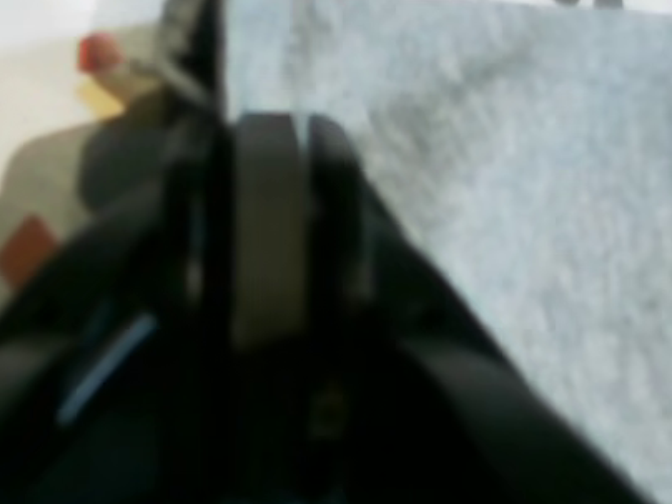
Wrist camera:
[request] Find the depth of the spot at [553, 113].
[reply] about 6.5 inches
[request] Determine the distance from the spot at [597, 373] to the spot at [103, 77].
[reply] about 3.7 inches
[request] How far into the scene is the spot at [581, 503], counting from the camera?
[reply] about 2.7 inches
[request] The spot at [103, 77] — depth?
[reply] about 5.4 inches
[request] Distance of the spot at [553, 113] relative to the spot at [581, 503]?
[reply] about 4.3 inches
